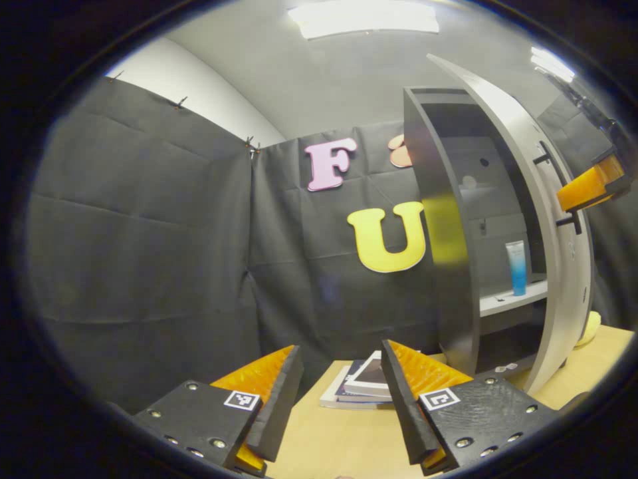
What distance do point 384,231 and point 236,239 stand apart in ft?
2.594

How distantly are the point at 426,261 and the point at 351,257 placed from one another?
364 millimetres

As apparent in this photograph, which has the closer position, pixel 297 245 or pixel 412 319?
pixel 412 319

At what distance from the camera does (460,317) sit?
0.391 metres

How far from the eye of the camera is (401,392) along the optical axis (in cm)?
7.2

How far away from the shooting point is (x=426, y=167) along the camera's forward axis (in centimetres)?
51.9

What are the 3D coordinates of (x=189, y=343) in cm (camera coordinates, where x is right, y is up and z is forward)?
(-56.0, -49.1, 67.2)

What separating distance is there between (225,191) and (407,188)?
1.006 m

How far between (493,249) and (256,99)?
122.53 inches

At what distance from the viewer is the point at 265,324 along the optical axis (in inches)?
42.05

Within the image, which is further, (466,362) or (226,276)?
(226,276)

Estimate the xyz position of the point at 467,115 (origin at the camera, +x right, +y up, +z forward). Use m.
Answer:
(0.453, 0.450, 0.431)

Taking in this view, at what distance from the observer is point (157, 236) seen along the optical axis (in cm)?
69.1

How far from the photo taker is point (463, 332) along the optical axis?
36.1 centimetres

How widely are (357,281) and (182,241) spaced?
845 millimetres

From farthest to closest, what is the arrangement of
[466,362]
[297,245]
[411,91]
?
[297,245], [411,91], [466,362]

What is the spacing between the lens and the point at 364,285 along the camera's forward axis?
0.969 m

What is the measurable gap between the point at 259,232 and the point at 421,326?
1.037 metres

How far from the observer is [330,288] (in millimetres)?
1019

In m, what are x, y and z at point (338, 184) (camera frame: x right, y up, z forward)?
(0.106, 0.347, 1.139)

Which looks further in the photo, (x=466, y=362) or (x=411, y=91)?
(x=411, y=91)

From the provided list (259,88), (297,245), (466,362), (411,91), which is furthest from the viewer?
(259,88)

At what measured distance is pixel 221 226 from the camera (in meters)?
1.045
